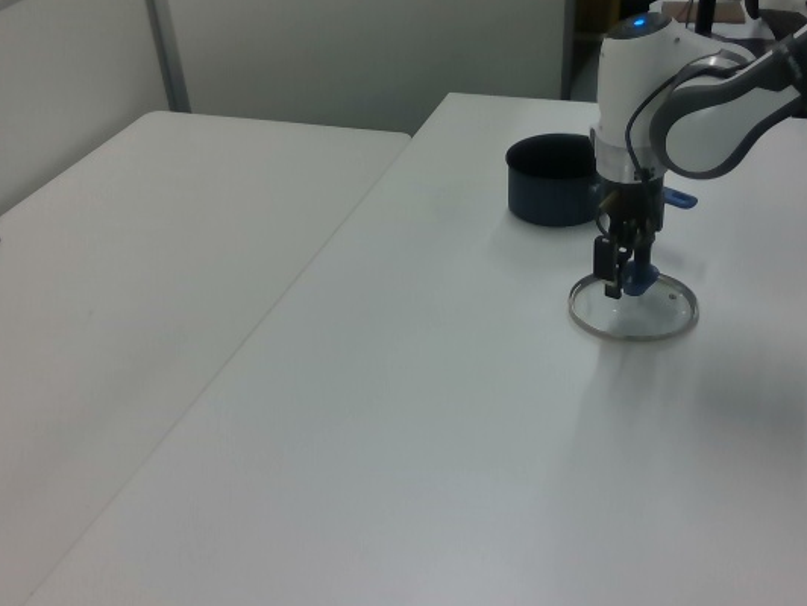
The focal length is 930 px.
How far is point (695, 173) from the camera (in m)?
0.969
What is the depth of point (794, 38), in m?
0.880
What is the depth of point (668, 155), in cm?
96.7
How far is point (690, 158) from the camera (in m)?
0.952
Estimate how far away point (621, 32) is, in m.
1.009
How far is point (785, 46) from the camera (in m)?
0.884
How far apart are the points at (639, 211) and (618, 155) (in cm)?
8.4
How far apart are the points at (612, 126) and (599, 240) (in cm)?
14.4
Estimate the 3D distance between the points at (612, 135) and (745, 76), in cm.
19.1
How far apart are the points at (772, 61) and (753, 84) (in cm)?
2.6
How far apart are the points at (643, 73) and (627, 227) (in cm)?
20.5
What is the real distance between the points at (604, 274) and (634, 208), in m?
0.092
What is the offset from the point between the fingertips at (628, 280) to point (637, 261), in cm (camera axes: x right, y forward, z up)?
1.8, 2.2, 2.6
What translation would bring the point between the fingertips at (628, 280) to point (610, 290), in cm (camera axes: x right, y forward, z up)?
-3.4, -4.0, -1.7
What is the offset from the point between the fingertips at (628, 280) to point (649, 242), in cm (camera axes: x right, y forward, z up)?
2.8, -0.1, 5.1
